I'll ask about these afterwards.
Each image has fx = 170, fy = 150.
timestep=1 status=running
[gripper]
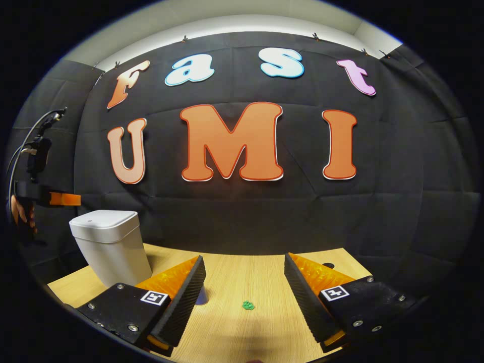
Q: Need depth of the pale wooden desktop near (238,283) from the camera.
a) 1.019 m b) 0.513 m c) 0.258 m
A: b
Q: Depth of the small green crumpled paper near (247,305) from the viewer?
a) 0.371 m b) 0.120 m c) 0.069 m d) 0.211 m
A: a
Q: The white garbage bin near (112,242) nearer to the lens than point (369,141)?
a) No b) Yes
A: b
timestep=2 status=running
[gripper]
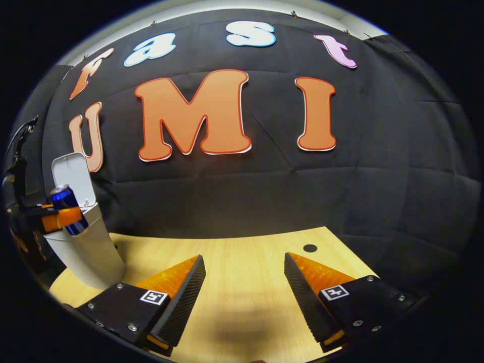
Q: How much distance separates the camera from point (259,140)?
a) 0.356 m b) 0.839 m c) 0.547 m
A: c
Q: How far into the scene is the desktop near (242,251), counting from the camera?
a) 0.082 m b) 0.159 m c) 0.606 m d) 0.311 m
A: c
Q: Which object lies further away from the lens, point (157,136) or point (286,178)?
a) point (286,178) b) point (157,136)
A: a
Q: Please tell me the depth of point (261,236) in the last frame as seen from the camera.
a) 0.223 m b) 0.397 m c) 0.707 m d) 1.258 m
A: c
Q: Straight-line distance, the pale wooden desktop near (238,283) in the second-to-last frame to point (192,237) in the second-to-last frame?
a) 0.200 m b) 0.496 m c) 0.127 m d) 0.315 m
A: d
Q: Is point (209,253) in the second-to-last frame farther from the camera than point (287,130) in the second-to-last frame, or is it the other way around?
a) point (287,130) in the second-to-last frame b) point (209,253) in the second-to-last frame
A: b
